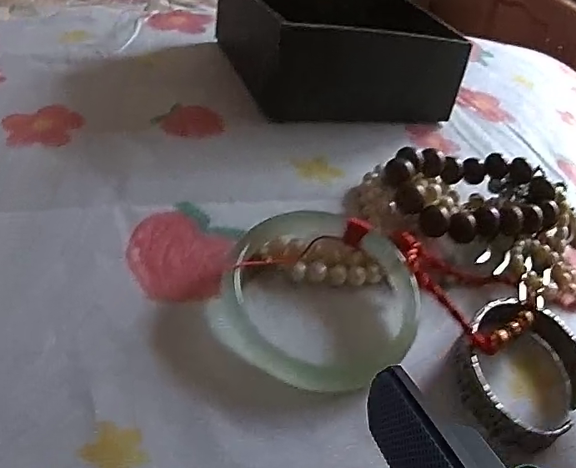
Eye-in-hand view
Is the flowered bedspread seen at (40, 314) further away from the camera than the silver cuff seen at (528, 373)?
no
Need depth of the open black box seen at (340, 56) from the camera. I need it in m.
The distance from the camera to the open black box seen at (340, 56) is 0.258m.
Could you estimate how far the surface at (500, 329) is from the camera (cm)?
The surface at (500, 329) is at a depth of 17.7cm.
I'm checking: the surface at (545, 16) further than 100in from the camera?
no
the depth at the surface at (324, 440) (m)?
Along the camera's viewing axis, the surface at (324, 440) is 0.144m out.
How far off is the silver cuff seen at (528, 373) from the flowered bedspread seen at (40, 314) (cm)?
distance from the flowered bedspread seen at (40, 314) to the silver cuff seen at (528, 373) is roughly 17.9cm
